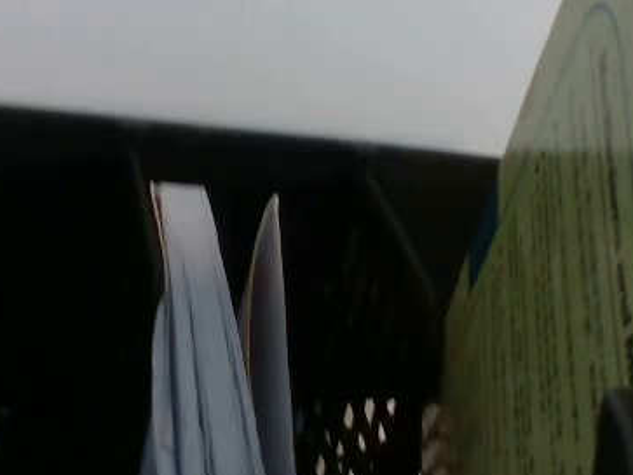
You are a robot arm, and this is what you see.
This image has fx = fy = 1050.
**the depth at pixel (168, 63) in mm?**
Around 358 millimeters.

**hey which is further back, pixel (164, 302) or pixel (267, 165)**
Pixel (267, 165).

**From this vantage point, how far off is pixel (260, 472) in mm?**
Around 269 millimeters.

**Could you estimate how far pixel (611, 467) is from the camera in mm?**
Around 98 millimeters.

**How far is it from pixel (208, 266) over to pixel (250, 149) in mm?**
Around 50 millimeters.

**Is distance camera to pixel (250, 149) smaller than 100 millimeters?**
No.

